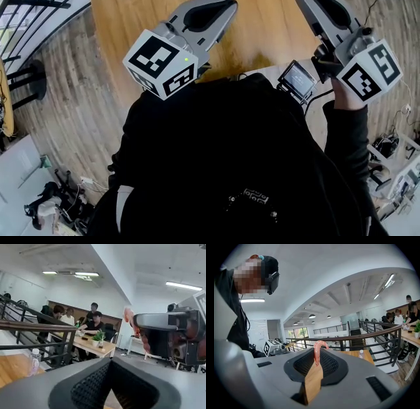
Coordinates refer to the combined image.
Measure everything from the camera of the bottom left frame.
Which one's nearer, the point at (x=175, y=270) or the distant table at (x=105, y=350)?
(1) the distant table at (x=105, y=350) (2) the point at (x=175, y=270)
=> 1
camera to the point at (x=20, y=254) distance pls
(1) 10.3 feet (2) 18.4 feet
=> 1
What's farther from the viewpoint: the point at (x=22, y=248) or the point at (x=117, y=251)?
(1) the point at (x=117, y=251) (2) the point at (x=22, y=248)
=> 2
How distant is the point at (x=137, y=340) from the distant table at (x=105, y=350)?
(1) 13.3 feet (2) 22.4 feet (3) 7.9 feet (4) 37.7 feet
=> 3
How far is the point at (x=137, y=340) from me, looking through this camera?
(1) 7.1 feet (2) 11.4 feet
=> 2
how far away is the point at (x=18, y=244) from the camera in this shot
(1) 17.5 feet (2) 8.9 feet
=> 2
